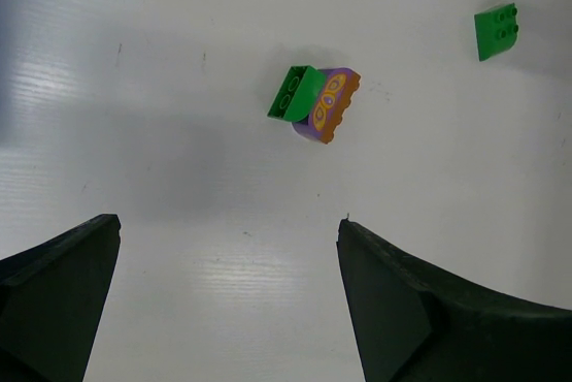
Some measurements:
<question>If the gripper closed right now aiming at the green studded plastic block near <497, 27>, on which side of the green studded plastic block near <497, 27>, from the camera's view, would the gripper close, left or right?
A. right B. left</question>
<answer>B. left</answer>
<question>If you stood beside the camera facing the same way as the lens, which side is the green studded plastic block near <497, 27> on, right or left?
A. left B. right</question>
<answer>B. right</answer>
